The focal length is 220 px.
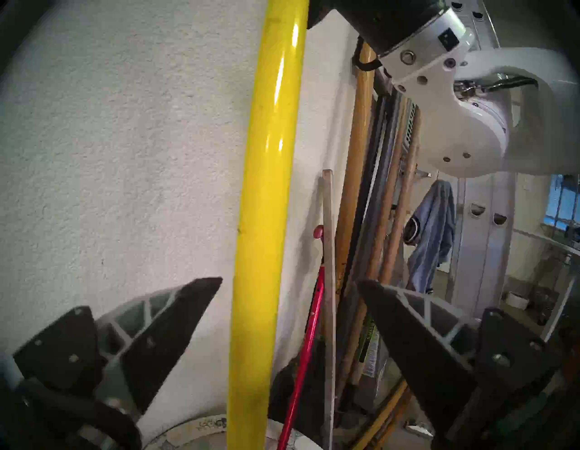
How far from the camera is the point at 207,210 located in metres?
0.28

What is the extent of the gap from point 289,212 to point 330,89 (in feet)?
0.88

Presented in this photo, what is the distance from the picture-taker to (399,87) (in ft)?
0.55

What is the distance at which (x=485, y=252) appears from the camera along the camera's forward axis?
49.6 centimetres

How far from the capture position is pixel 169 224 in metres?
0.24

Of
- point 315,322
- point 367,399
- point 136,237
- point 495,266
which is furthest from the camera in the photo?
point 367,399

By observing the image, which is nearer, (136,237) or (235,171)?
(136,237)

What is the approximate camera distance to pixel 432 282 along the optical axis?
100.8 centimetres

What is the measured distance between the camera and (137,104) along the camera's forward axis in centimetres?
18.1

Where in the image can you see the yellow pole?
(267, 188)

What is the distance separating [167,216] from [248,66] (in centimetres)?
21.6

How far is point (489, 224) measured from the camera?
0.49 m

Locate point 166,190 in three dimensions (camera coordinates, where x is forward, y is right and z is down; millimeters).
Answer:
(230, -132, -36)

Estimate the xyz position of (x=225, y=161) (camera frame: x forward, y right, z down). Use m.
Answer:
(0.280, -0.081, -0.081)

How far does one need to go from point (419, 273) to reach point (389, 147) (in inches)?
27.74

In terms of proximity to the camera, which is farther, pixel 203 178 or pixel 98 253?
pixel 203 178

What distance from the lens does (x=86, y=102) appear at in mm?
145

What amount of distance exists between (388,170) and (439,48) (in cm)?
54.3
